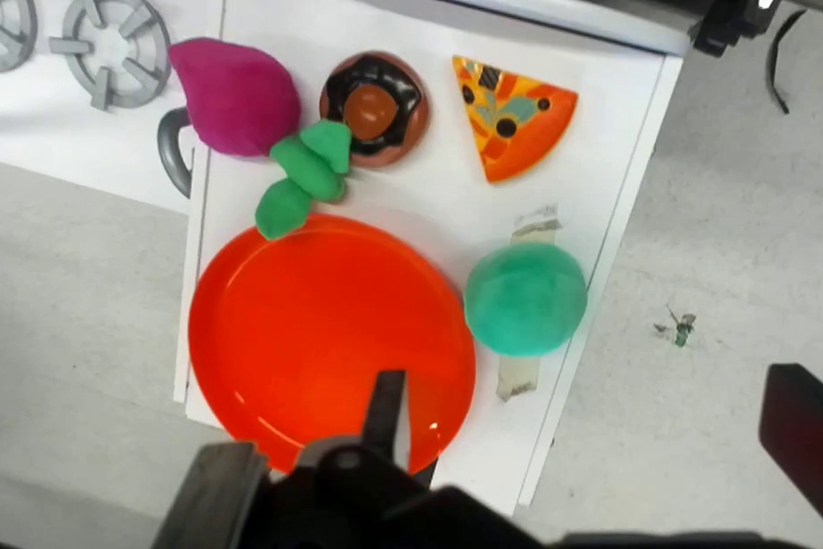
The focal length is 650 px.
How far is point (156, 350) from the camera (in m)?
1.470
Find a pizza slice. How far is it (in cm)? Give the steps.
Position in the image: (513, 118)
Endpoints: (485, 173), (517, 74)
Size in the image = sqrt((517 - 485)^2 + (173 - 74)^2) = 104 px
Actual size ≈ 5.3 cm
Distance = focal length * actual size / size in the image = 650 * 5.3 / 104 = 33.1 cm
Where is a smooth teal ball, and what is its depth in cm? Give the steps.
Position in the image: (527, 299)
Endpoints: (464, 300), (587, 300)
Size in the image = 587 - 464 = 123 px
Actual size ≈ 6.6 cm
Distance = focal length * actual size / size in the image = 650 * 6.6 / 123 = 34.9 cm
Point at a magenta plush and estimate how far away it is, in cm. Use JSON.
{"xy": [244, 97], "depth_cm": 33.6}
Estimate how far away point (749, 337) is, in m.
1.233
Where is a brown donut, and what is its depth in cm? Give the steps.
Position in the image: (375, 110)
Endpoints: (346, 60), (407, 153)
Size in the image = sqrt((407 - 346)^2 + (153 - 60)^2) = 111 px
Actual size ≈ 5.6 cm
Distance = focal length * actual size / size in the image = 650 * 5.6 / 111 = 32.8 cm
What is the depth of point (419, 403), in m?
0.420
